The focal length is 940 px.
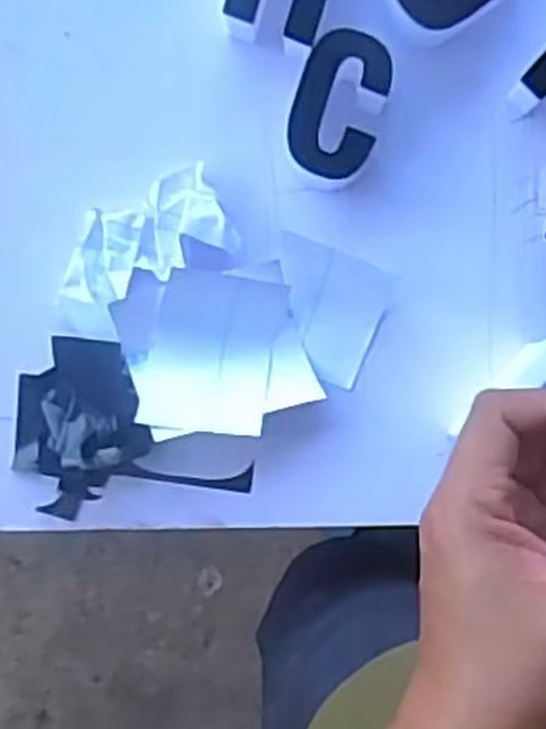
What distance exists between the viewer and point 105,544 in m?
1.371

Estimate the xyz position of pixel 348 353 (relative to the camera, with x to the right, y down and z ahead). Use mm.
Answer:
(50, -5, 610)

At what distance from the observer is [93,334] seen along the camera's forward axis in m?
0.600

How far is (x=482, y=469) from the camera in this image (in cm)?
32.3

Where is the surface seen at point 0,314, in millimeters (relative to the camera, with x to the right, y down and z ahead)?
(-162, -27, 612)

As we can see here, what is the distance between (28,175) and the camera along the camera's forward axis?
2.013ft

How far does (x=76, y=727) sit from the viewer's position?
1.360 m

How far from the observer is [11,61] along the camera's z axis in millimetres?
616

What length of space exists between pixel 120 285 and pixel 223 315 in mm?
64

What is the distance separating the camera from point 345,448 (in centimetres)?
60.9

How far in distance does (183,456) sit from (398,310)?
0.545 feet

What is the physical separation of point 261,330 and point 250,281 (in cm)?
3.5

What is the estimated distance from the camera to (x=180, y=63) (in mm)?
618

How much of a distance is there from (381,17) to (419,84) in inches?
1.79

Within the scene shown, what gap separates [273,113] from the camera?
0.611 meters

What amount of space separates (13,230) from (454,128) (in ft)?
0.917

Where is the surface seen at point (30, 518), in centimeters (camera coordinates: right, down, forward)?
(-14.9, 9.8, 60.9)

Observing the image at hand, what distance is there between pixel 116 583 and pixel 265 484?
826 mm
